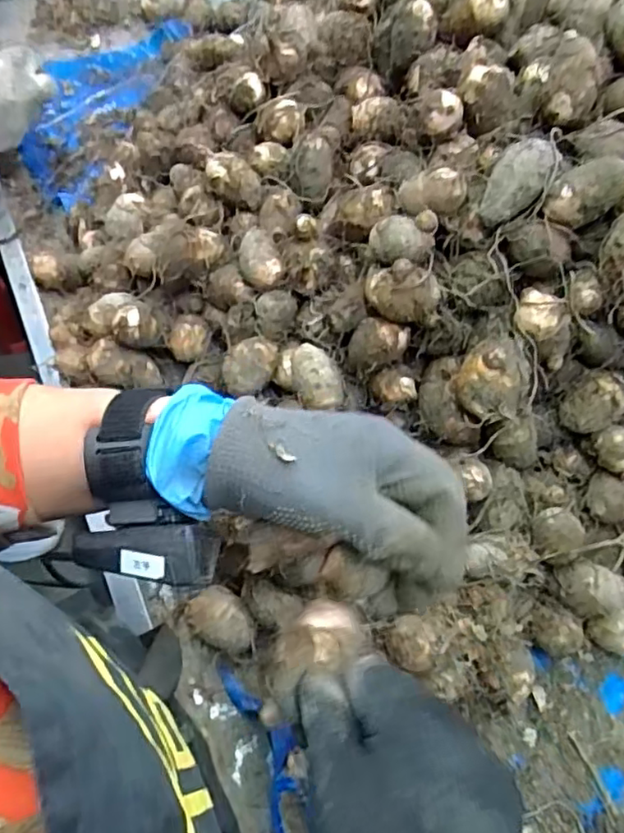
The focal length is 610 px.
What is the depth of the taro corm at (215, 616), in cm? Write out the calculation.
Edges: (199, 592), (245, 653)
Actual size: about 5.3 cm
Size in the image = sqrt((245 - 199)^2 + (653 - 592)^2) = 76 px
Distance = focal length * actual size / size in the image = 610 * 5.3 / 76 = 42.5 cm
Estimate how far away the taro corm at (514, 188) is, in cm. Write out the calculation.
Edges: (546, 140), (484, 226)
Actual size: about 6.8 cm
Size in the image = sqrt((546 - 484)^2 + (226 - 140)^2) = 106 px
Distance = focal length * actual size / size in the image = 610 * 6.8 / 106 = 39.1 cm
